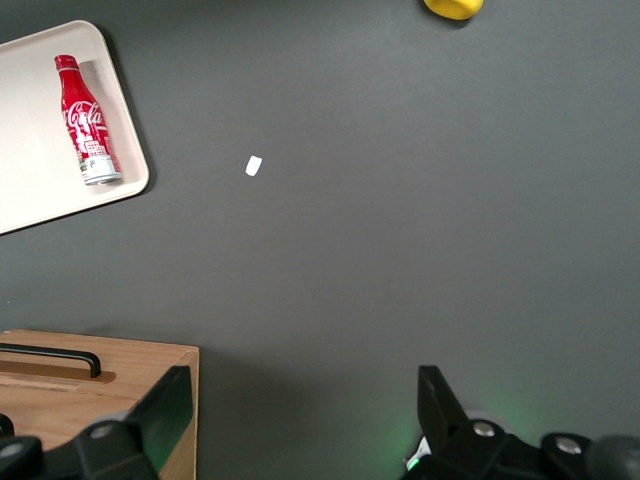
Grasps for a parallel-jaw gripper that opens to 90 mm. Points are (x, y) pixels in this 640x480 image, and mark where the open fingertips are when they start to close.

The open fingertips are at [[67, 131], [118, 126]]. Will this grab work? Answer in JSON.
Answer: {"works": true}

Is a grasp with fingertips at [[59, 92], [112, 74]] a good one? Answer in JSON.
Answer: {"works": false, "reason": "off_balance"}

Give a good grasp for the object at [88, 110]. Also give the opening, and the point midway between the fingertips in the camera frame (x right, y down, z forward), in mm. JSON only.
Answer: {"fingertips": [[61, 120], [114, 102]], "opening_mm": 89, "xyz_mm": [-363, -197, 584]}

